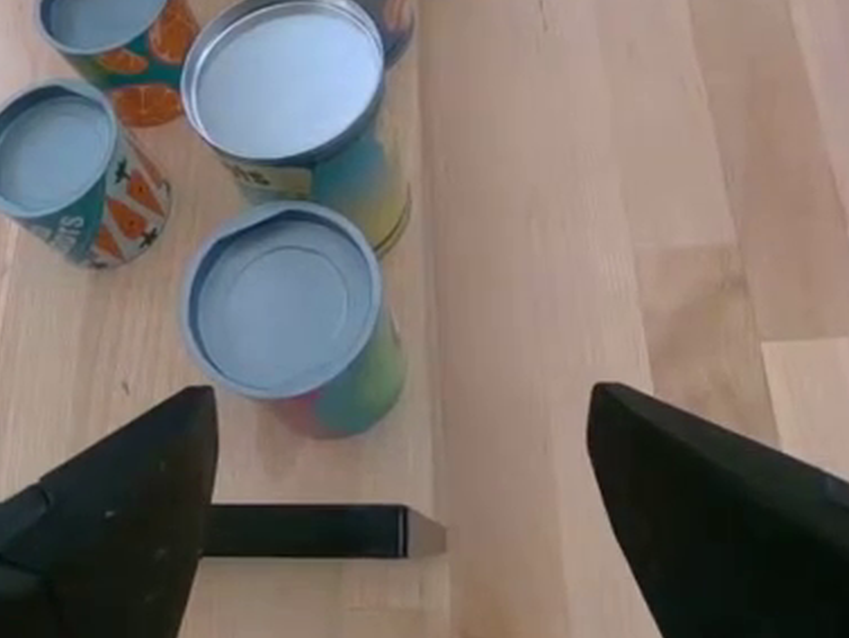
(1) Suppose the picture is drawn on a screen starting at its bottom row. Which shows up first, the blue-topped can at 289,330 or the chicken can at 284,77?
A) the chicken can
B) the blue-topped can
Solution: B)
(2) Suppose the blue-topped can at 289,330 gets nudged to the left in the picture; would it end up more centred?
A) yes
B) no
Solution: B)
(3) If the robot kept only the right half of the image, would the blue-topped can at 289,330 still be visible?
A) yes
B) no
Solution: B)
